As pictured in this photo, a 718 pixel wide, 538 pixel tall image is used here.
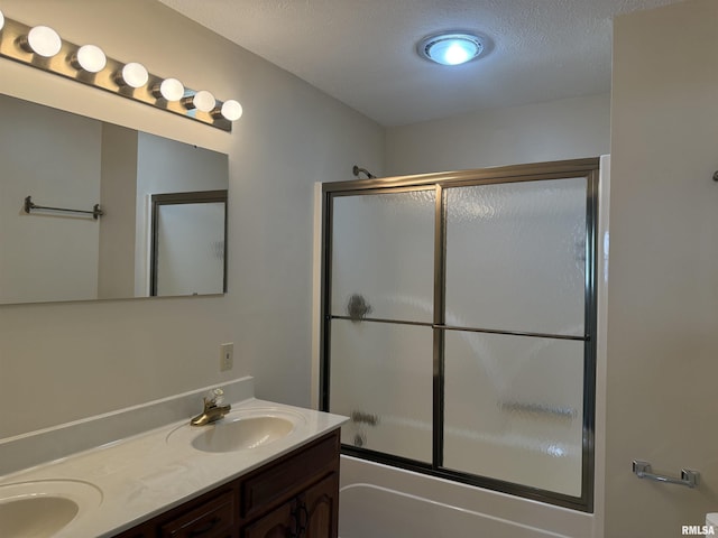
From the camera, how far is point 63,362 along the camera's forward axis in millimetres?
1417

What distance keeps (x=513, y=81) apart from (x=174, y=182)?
1.85 metres

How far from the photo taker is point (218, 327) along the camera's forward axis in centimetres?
195

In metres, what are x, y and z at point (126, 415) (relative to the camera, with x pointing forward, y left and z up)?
(1.56, 0.83, -0.52)

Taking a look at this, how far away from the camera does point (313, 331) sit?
2.56 meters

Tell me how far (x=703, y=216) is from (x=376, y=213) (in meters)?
1.49

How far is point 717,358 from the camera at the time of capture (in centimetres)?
158

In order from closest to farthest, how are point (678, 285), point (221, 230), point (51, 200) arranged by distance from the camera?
point (51, 200) → point (678, 285) → point (221, 230)

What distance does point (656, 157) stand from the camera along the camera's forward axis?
1.68 m

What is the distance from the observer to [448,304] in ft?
7.46

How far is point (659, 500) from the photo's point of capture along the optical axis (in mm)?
1669

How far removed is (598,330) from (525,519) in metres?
0.94

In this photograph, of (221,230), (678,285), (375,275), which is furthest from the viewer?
(375,275)

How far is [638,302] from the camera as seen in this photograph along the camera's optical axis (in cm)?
171

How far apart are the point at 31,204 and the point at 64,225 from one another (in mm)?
105

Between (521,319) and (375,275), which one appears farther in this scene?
(375,275)

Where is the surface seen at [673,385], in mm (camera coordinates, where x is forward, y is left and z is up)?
(1645, -1179, -435)

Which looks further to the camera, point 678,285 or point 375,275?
point 375,275

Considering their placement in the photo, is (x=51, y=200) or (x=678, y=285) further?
(x=678, y=285)

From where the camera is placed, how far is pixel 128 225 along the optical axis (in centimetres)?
159

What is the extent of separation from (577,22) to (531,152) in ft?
3.36

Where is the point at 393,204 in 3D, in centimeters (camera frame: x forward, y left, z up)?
(246, -19, 36)

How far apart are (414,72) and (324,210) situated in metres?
0.89
